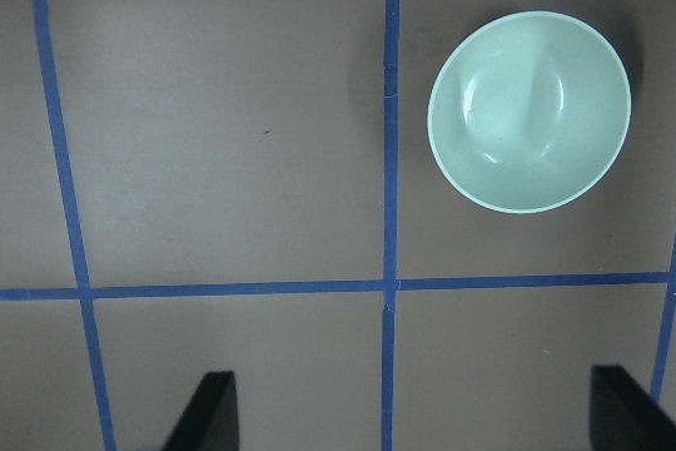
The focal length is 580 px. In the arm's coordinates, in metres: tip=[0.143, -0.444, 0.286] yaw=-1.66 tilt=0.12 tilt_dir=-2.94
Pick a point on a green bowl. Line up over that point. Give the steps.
Green bowl: at (530, 108)
Spot straight below the gripper: (369, 161)
Offset right in the image ≈ 0.120 m
Offset up in the image ≈ 0.039 m
Image right, in the arm's axes = (cos(yaw), sin(yaw)) = (cos(-1.66), sin(-1.66)) = (-0.089, -0.996)
Image up, in the arm's axes = (-sin(yaw), cos(yaw)) = (0.996, -0.089)
Move = offset right · image right + offset up · image up = 0.120 · (-0.089, -0.996) + 0.039 · (0.996, -0.089) = (0.028, -0.123) m
New position = tip + move = (0.143, -0.444) + (0.028, -0.123) = (0.171, -0.567) m
Distance to move = √(0.028² + (-0.123)²) = 0.126 m
Lined up before the move (within 0.02 m)? 0.126 ≥ 0.02, so no
